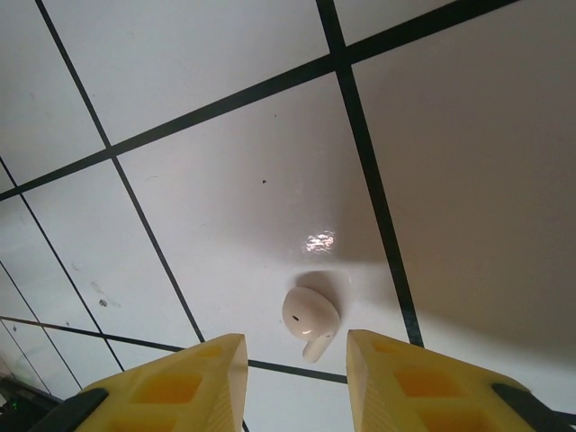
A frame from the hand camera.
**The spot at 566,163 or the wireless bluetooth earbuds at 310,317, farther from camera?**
wireless bluetooth earbuds at 310,317

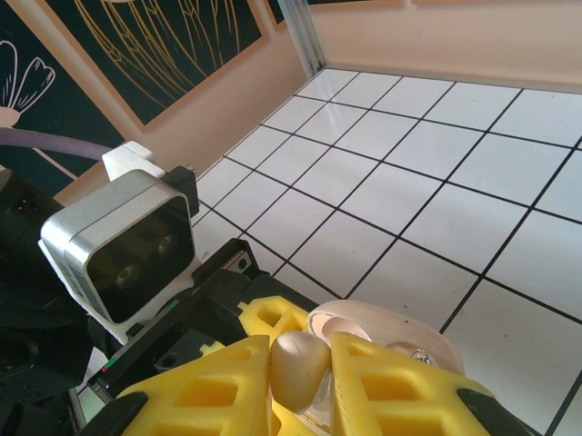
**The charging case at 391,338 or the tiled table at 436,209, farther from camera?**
tiled table

